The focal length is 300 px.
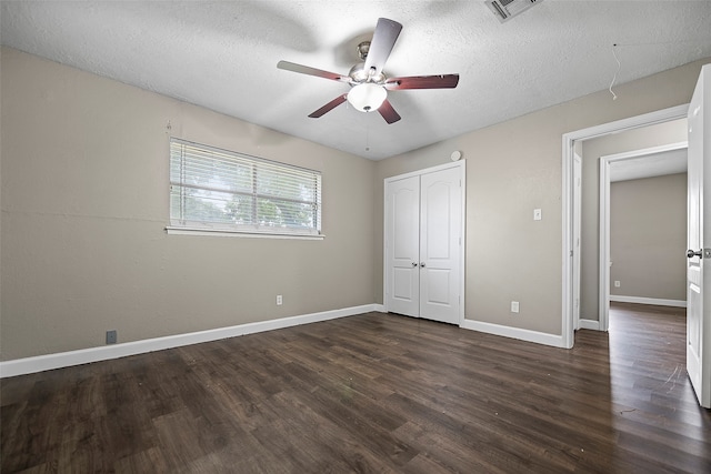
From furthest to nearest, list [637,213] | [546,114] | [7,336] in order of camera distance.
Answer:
[637,213] > [546,114] > [7,336]

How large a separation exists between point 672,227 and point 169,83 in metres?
8.80

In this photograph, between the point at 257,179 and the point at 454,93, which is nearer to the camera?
the point at 454,93

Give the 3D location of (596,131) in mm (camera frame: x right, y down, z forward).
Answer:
(2375, -1042, 2922)

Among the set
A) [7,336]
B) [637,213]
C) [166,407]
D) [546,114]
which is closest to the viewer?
[166,407]

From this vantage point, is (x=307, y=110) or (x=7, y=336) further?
(x=307, y=110)

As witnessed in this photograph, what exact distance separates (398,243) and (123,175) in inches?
141

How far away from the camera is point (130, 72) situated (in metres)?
2.64

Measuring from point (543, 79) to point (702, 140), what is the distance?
124 centimetres

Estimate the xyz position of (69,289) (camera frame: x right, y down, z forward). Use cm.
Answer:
(-244, 45, 253)

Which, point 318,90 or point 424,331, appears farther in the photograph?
point 424,331

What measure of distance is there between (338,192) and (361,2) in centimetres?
285

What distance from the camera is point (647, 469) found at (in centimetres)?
134

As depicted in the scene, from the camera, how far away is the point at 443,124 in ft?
12.1

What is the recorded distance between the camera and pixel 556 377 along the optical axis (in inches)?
90.9

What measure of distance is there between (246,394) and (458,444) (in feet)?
4.55

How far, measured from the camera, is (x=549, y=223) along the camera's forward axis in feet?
10.6

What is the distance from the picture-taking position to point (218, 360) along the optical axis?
269 cm

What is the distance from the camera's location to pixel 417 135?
4035 millimetres

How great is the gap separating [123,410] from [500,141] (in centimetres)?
431

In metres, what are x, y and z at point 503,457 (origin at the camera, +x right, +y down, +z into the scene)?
(0.71, 1.05, 1.41)

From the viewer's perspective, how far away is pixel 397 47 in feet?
7.45

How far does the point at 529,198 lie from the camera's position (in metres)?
3.38
